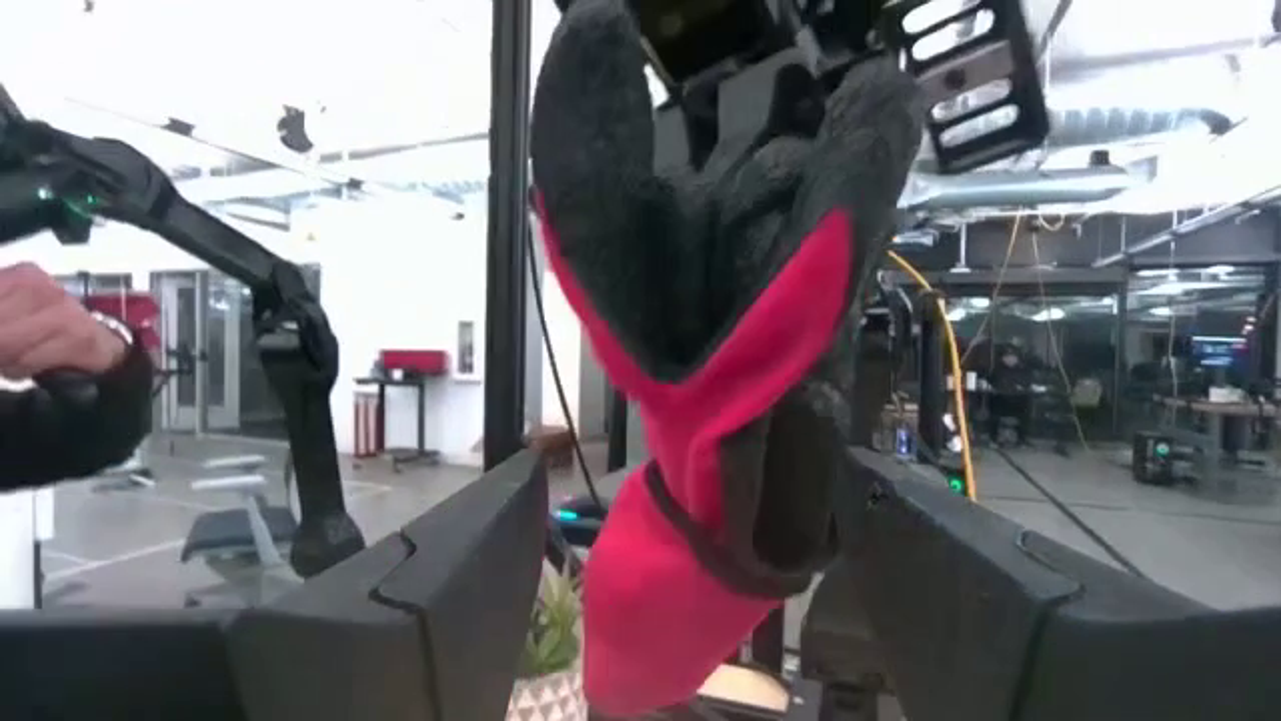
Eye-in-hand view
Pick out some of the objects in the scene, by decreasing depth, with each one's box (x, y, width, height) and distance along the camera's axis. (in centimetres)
- computer monitor: [1191, 336, 56, 33]; 515.9 cm
- gray office chair: [180, 455, 118, 152]; 261.7 cm
- potted green plant: [506, 565, 82, 156]; 52.4 cm

